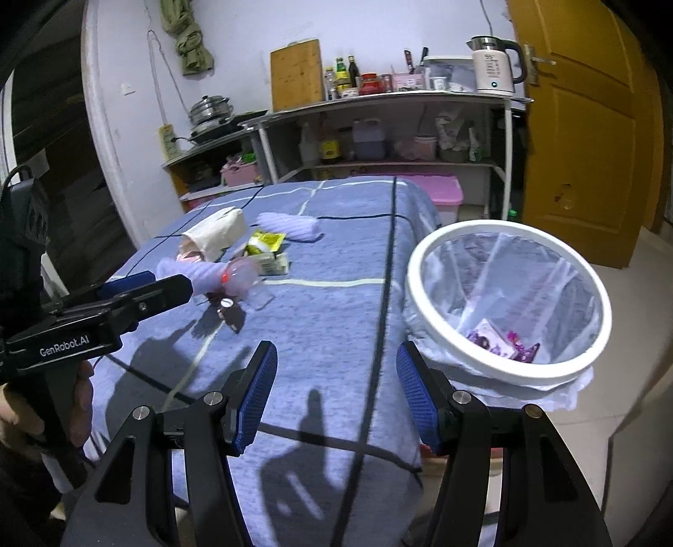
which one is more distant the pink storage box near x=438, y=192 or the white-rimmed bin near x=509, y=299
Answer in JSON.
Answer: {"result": "pink storage box"}
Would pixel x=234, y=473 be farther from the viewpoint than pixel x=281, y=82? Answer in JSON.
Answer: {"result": false}
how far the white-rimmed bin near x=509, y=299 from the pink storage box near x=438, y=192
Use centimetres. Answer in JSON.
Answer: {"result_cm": 71.9}
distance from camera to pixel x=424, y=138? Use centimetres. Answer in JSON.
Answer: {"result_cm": 101.6}
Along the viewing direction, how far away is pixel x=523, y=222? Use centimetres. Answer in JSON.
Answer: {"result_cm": 91.1}
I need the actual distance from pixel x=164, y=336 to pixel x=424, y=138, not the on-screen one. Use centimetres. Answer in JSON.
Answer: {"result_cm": 122.4}
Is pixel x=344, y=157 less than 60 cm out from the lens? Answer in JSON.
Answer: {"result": false}
